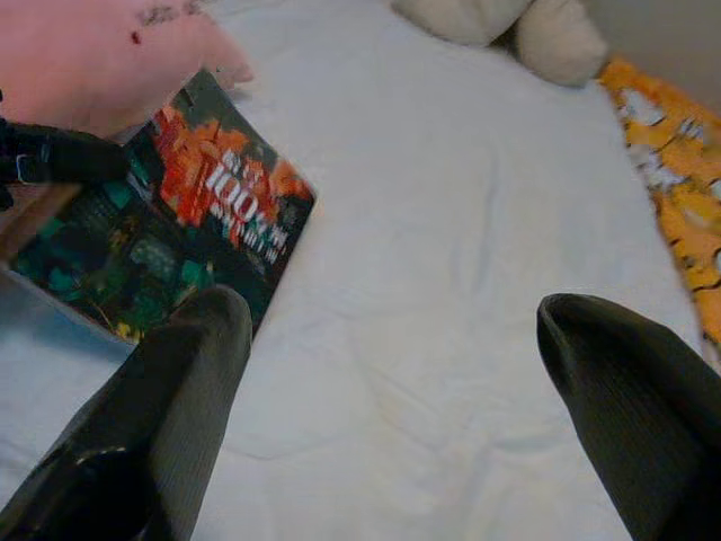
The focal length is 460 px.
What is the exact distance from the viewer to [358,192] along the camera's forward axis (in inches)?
18.98

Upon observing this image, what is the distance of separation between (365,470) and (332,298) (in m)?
0.136

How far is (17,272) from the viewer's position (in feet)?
0.748

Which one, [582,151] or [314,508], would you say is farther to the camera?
[582,151]

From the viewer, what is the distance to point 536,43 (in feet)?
3.127

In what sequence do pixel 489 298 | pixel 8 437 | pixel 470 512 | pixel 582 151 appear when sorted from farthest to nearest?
pixel 582 151
pixel 489 298
pixel 470 512
pixel 8 437

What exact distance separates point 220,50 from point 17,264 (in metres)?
0.327

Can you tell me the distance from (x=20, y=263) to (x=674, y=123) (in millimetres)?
1173

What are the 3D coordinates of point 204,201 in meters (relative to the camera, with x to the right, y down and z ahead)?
(-0.110, -0.047, 0.318)

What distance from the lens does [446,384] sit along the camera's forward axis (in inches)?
13.65

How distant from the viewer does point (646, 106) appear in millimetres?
994

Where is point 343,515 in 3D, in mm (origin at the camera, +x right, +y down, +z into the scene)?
(-10, 141, 260)

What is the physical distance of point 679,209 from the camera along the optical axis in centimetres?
71.1

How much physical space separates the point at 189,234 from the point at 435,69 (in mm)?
653

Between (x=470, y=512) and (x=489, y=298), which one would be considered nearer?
(x=470, y=512)

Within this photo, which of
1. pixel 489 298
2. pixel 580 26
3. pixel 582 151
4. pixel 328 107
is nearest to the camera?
pixel 489 298

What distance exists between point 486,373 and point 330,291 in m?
0.142

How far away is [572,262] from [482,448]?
29.3 centimetres

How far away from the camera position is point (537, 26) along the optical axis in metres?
0.946

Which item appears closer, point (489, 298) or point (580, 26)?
point (489, 298)

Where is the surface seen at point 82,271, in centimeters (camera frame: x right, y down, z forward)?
(-15.3, 0.2, 25.0)

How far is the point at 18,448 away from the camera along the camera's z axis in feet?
0.774

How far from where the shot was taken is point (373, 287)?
1.287 feet
